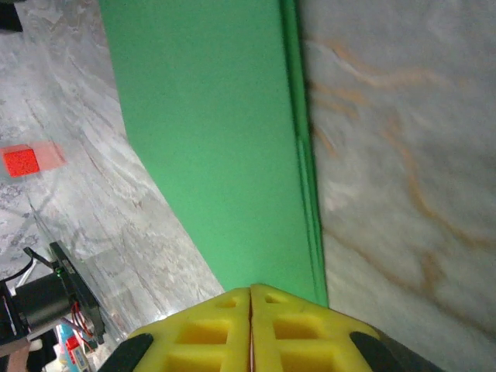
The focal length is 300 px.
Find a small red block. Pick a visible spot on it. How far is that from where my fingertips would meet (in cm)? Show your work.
Where the fingertips would meet: at (252, 300), depth: about 9.3 cm
Small red block: at (21, 161), depth: about 36.1 cm
Ahead = object depth - fingertip depth = 36.1 - 9.3 = 26.8 cm
Right of the fingertips: about -27.5 cm
Down from the fingertips: about -6.5 cm
Straight-line distance = sqrt(ahead^2 + right^2 + down^2) = sqrt(26.8^2 + (-27.5)^2 + (-6.5)^2) = 38.9 cm
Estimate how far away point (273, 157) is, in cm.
7.3
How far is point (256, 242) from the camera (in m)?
0.089
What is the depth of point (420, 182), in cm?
5.0
